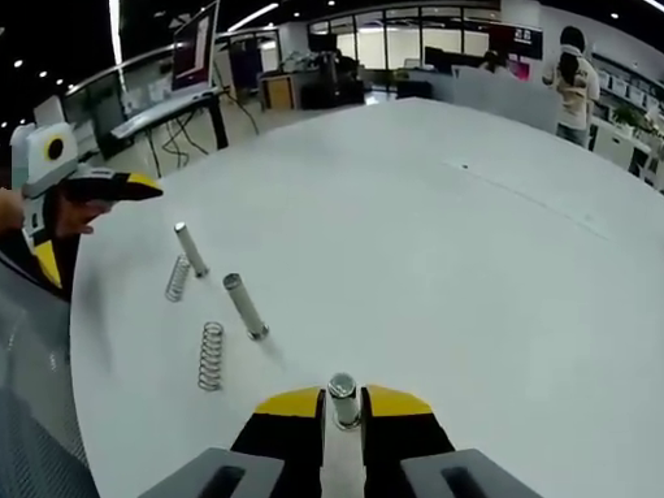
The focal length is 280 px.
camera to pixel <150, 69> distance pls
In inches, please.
138.0 inches
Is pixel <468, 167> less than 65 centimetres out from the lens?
yes
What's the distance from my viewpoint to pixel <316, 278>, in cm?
23.4 centimetres
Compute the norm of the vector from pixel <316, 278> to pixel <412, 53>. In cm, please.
576.0 centimetres
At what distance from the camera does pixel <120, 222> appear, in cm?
39.5 centimetres
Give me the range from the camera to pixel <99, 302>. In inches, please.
9.4 inches
